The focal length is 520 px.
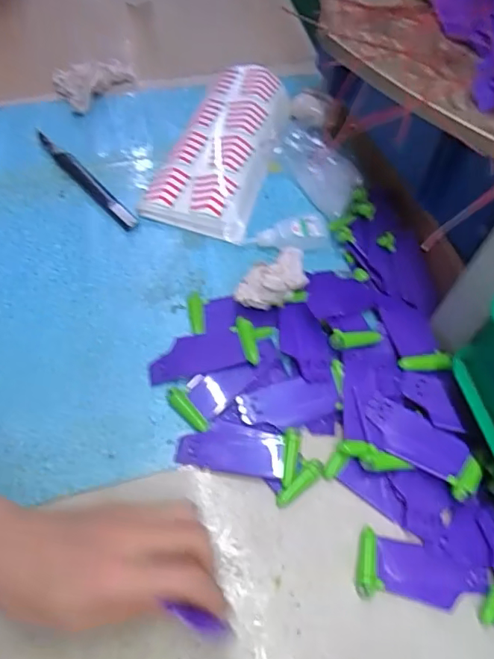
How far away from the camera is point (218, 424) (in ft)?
1.314

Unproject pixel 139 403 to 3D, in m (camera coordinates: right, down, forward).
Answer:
(-0.084, 0.058, 0.409)

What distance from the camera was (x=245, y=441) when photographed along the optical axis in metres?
0.392

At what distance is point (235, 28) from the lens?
2.736 feet

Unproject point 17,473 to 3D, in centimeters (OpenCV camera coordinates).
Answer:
(-16.6, 10.4, 37.7)

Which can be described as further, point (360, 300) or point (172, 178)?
point (172, 178)

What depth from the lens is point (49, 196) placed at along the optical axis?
50.2cm

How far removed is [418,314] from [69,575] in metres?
0.322

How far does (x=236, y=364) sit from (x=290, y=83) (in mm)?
361

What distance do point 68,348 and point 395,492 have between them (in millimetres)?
279

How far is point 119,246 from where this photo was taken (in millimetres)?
479

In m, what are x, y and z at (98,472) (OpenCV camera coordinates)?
(-0.109, 0.105, 0.383)

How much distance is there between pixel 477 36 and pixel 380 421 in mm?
277

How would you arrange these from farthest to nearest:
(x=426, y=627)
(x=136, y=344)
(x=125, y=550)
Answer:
(x=136, y=344) → (x=426, y=627) → (x=125, y=550)

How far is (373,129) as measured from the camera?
1.155 ft

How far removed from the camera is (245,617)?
0.342 meters

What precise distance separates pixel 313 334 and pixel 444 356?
10.3 centimetres

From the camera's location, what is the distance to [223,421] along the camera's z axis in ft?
1.315

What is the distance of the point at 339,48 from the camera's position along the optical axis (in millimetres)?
337

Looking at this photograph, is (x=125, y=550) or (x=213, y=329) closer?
(x=125, y=550)

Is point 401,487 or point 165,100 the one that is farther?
point 165,100

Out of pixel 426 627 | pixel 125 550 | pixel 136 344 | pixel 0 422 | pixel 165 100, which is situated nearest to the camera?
pixel 125 550

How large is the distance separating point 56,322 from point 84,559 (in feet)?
0.707
